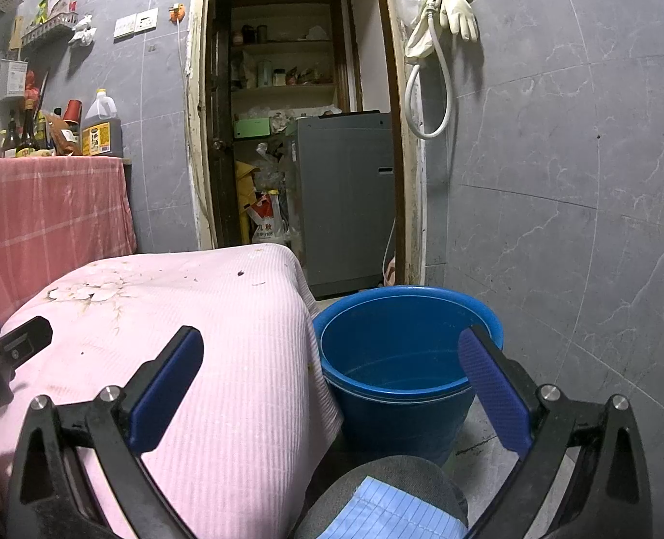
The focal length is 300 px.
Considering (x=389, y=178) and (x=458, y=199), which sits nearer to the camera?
(x=458, y=199)

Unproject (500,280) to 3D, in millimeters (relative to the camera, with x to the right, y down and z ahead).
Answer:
(477, 40, 747)

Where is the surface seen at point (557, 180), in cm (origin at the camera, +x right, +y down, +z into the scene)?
(49.2, -18.0, 48.4)

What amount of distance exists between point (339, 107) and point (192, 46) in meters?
1.43

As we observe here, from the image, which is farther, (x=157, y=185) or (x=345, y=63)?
(x=345, y=63)

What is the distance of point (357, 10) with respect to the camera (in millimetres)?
1430

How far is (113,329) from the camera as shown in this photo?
0.768 feet

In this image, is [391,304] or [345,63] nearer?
[391,304]

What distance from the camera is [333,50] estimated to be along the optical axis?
5.809 ft

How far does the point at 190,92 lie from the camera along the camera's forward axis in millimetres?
713

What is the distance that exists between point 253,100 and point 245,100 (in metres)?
0.06

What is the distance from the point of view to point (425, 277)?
105.5 centimetres

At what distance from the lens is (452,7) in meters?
0.52

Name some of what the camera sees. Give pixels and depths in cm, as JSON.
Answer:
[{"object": "blue bucket", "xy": [400, 363], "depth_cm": 53.7}, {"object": "grey appliance", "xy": [347, 199], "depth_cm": 128.2}]

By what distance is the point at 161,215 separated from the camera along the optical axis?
0.81 meters

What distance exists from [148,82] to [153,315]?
0.83m

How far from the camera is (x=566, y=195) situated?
0.47m

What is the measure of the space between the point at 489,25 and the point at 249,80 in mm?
1761
